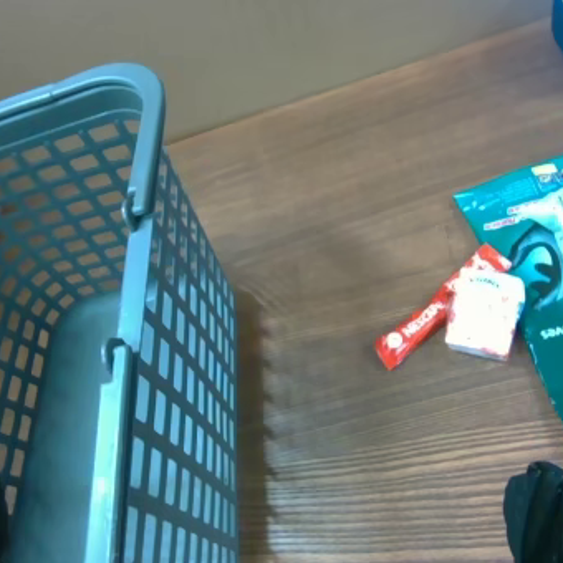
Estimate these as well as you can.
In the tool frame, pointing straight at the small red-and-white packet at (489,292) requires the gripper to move down.
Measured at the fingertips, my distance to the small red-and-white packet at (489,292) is 44 cm.
